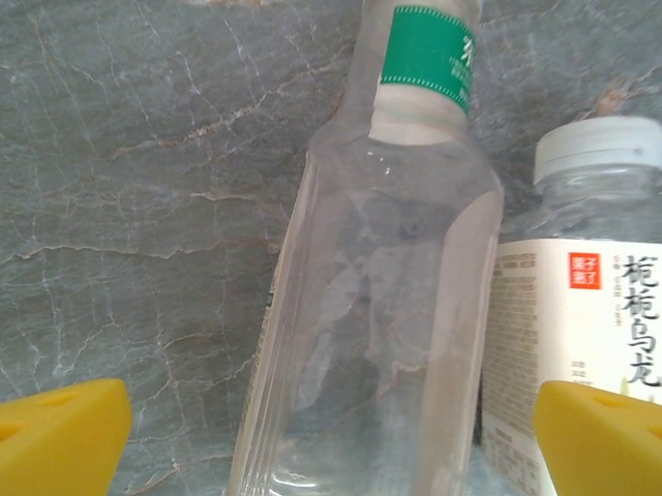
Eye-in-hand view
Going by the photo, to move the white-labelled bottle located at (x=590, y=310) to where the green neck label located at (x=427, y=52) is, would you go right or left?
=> Left
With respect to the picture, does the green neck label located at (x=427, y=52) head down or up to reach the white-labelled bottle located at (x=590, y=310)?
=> Down
